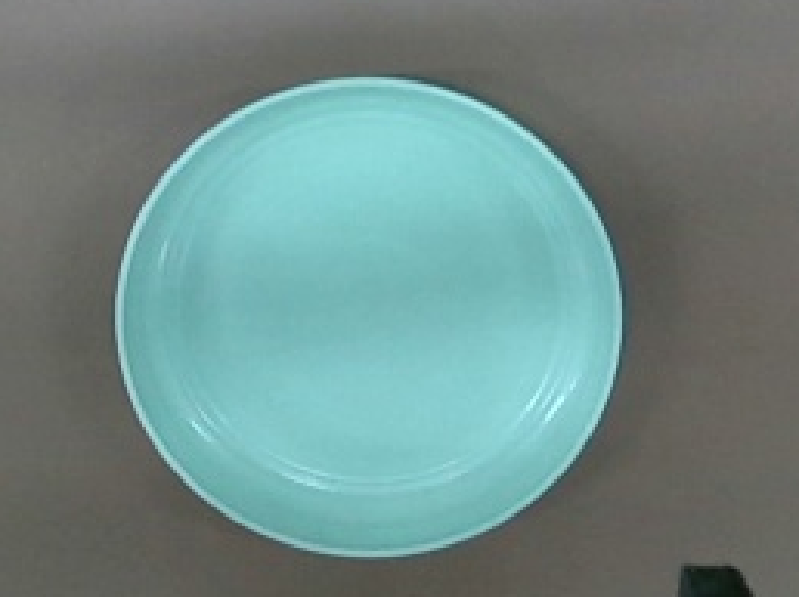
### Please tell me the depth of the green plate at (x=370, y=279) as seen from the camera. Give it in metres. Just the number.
0.490

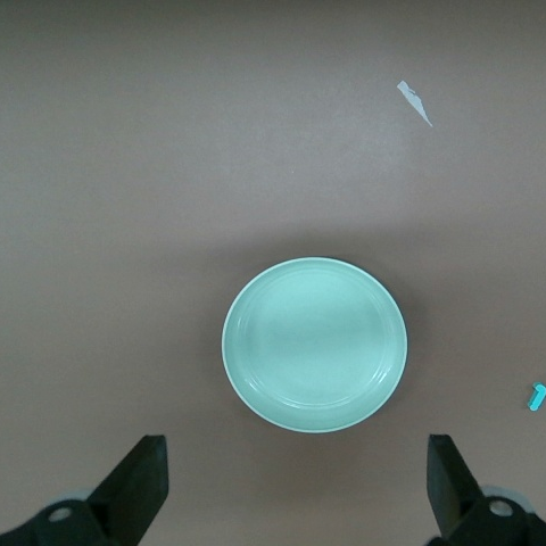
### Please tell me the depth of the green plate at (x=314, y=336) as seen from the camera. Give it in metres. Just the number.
0.493

